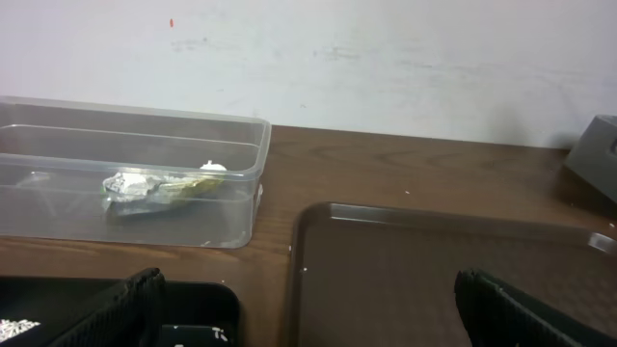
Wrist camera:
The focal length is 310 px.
[request] Please estimate how far the black tray at (35, 297) lies ahead of the gripper tips along its pointing axis.
[reply] 97mm.
[request] Looking at the image, is the black tray at (35, 297) situated on the gripper's left or right?
[reply] Left.
[request] How much should the hand move up or down, in its own frame, to line up with the black tray at (35, 297)?
[reply] Down: 113mm.
